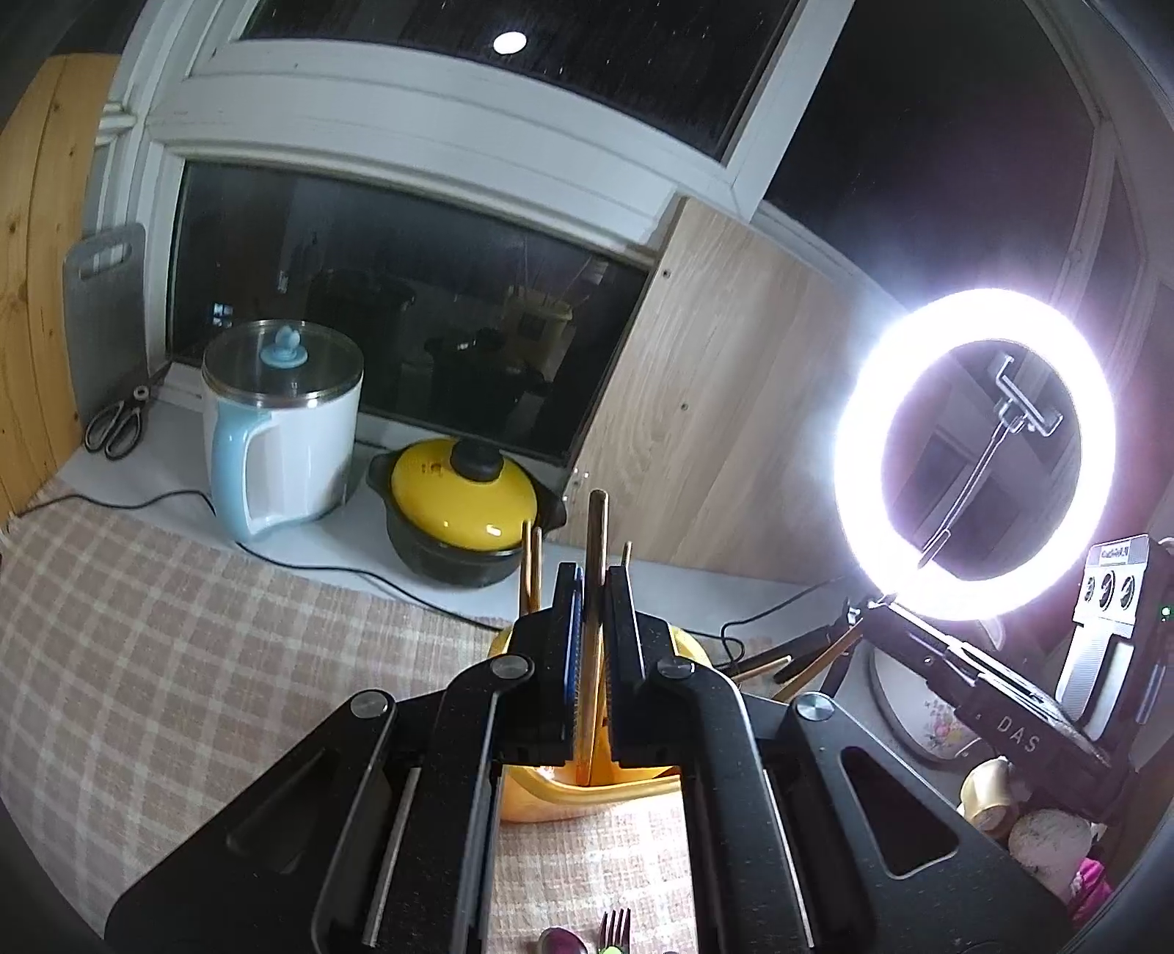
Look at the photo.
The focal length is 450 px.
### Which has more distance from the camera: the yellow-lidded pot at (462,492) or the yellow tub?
yellow-lidded pot

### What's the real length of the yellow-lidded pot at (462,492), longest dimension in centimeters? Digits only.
13.9

